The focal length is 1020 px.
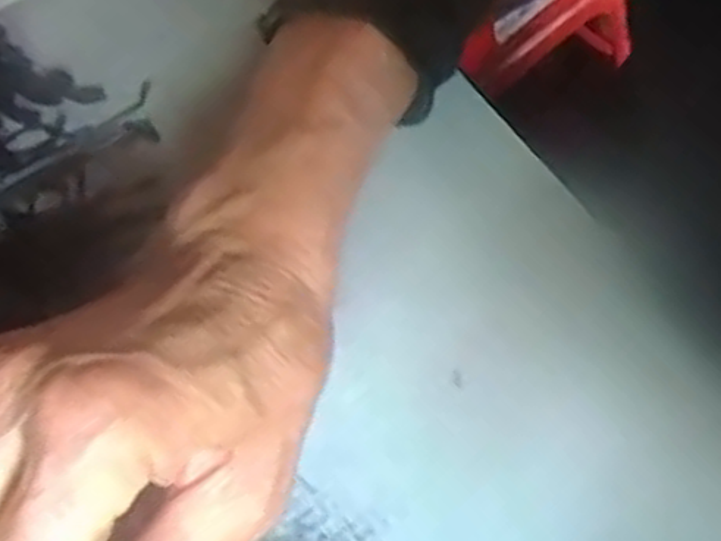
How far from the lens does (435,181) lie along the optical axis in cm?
33.9

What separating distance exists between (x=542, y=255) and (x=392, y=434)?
2.88 inches

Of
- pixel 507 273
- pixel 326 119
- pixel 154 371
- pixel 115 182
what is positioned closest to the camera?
pixel 154 371

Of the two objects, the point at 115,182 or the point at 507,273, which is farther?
the point at 115,182

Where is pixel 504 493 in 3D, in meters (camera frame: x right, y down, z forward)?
(0.041, 0.063, 0.296)

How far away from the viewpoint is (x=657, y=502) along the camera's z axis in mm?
286

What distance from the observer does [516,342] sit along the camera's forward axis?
31.5 cm

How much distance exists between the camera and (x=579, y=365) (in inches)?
12.15

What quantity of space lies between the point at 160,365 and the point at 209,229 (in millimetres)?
56

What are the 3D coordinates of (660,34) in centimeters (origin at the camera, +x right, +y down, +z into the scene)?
(10.1, -7.9, 33.1)

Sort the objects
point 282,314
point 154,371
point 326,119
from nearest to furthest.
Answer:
point 154,371 < point 282,314 < point 326,119

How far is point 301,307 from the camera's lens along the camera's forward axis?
26.8 centimetres

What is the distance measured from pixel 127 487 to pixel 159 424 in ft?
0.046

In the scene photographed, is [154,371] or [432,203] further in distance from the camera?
[432,203]

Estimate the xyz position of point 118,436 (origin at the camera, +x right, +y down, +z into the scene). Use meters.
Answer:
(-0.049, 0.034, 0.226)

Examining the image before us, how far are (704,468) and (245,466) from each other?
12.6 centimetres

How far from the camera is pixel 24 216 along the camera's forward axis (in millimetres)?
362

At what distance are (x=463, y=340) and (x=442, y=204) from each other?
0.156ft

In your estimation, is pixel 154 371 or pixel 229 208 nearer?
pixel 154 371

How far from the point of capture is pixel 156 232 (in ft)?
1.149

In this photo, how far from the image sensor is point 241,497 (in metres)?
0.255

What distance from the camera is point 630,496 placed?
0.948 ft

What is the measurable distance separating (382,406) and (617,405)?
0.069m
